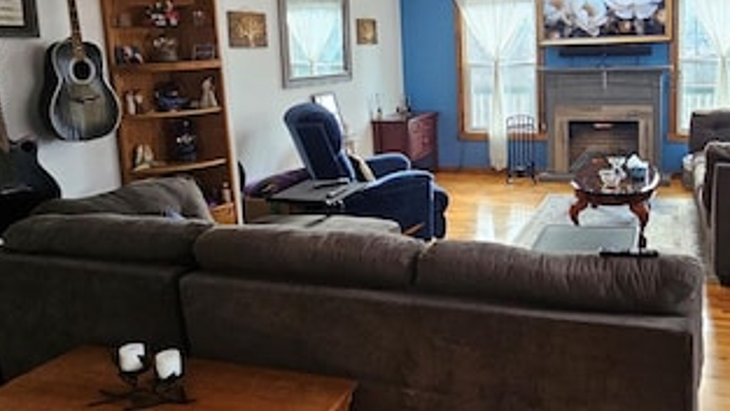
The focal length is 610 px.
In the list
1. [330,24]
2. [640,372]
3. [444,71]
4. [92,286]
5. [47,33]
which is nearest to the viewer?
[640,372]

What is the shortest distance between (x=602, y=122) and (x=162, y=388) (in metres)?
5.05

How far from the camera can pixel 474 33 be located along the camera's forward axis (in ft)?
20.7

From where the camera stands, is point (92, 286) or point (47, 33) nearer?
point (92, 286)

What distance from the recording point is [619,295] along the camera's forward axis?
1522 mm

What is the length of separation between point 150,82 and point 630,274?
3.17 meters

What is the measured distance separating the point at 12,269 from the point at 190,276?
72 cm

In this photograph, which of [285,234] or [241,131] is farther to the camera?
[241,131]

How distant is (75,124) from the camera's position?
3377mm

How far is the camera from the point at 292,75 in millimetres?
5156

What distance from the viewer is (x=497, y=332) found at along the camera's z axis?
1633 millimetres

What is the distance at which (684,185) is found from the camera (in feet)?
17.0

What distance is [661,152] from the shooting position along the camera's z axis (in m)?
5.63

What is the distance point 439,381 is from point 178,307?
2.85 ft

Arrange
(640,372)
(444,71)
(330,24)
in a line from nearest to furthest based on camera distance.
(640,372) < (330,24) < (444,71)

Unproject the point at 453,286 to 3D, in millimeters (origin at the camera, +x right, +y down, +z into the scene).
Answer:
(260, 220, 1728)

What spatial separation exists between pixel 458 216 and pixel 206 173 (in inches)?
81.2

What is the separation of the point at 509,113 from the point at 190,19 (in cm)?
364

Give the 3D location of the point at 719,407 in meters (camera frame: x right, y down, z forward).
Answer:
(1.37, 0.78, 2.23)

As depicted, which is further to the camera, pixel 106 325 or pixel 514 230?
pixel 514 230

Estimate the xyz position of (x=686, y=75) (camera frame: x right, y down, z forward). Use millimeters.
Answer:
(3194, -1264, 5417)

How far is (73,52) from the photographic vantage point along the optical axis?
331cm

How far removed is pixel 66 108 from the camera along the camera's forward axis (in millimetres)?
3341
